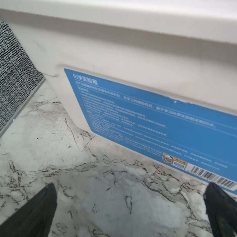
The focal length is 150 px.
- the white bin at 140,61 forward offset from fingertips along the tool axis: 1.5 inches.
